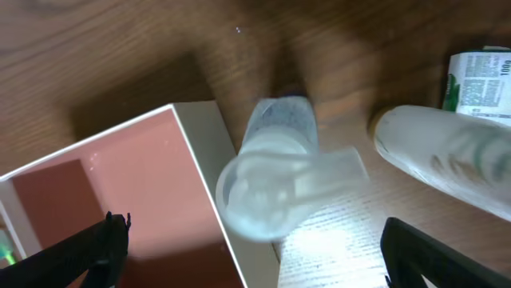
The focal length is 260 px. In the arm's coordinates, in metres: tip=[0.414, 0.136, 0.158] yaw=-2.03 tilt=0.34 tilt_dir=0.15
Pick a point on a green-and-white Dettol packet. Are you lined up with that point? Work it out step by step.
Green-and-white Dettol packet: pixel (477, 94)
Going straight down, the gripper lands at: (253, 235)
Gap right in the image ≈ 0.142 m
Gap up in the image ≈ 0.057 m
Image right, in the arm's axes = (cos(yaw), sin(yaw)) = (cos(-2.03), sin(-2.03)) = (-0.443, -0.896)
Image up, in the arm's axes = (-sin(yaw), cos(yaw)) = (0.896, -0.443)
Move = gap right × image right + gap up × image up = 0.142 × (-0.443, -0.896) + 0.057 × (0.896, -0.443) = (-0.012, -0.152) m
Goal = tip + move = (0.414, 0.136) + (-0.012, -0.152) = (0.402, -0.016) m
Distance to move = √((-0.012)² + (-0.152)²) = 0.152 m
Lined up (within 0.02 m)? 0.152 ≥ 0.02, so no
